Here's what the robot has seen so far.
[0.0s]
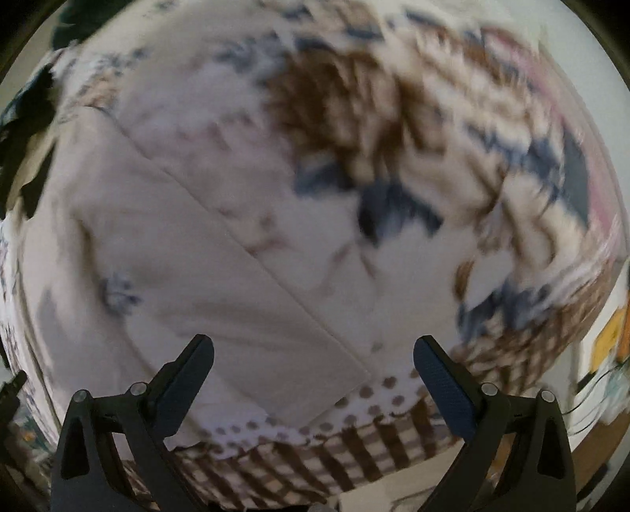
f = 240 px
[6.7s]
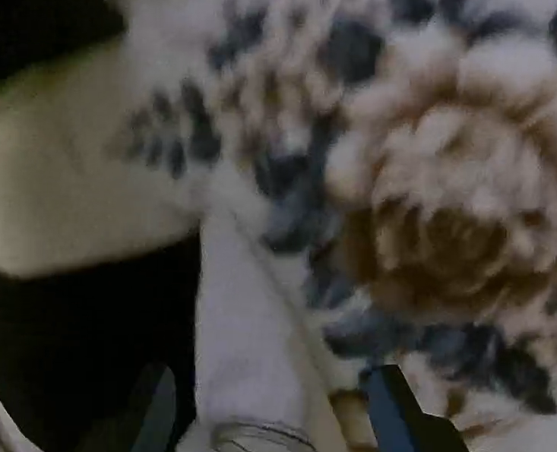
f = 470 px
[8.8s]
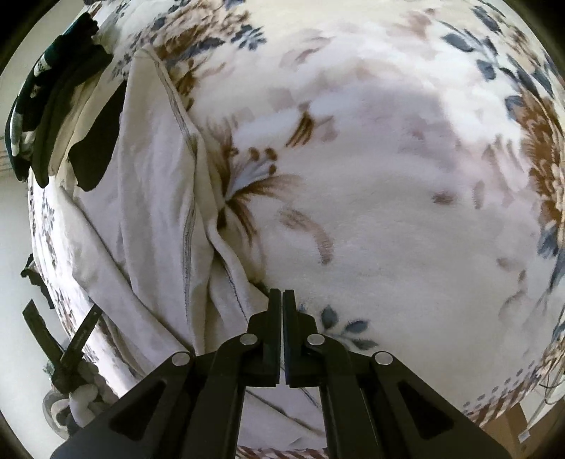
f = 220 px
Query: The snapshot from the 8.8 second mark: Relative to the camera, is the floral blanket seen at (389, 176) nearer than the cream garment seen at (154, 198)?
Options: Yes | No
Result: Yes
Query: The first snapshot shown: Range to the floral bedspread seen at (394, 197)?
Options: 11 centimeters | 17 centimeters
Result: 17 centimeters
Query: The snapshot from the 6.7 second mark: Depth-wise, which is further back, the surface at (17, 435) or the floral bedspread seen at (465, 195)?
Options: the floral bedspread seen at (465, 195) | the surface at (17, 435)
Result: the surface at (17, 435)
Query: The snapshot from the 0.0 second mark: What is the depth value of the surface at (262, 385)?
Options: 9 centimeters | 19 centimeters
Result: 19 centimeters
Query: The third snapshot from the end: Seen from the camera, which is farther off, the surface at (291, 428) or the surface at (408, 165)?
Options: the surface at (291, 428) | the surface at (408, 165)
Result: the surface at (291, 428)
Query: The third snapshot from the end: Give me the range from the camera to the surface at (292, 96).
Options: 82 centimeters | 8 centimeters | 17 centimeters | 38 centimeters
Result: 17 centimeters
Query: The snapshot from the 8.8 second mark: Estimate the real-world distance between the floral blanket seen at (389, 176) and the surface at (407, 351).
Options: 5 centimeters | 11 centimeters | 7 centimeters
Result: 11 centimeters
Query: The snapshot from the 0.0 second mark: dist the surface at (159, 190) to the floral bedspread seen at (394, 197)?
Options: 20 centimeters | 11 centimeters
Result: 20 centimeters
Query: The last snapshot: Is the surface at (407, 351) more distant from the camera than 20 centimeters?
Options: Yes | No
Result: No
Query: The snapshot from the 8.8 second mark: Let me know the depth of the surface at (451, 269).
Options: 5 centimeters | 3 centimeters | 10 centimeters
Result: 10 centimeters
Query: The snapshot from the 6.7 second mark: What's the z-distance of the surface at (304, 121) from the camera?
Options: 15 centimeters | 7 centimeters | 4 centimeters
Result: 15 centimeters
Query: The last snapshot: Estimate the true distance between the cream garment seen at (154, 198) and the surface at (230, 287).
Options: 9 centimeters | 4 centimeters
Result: 9 centimeters
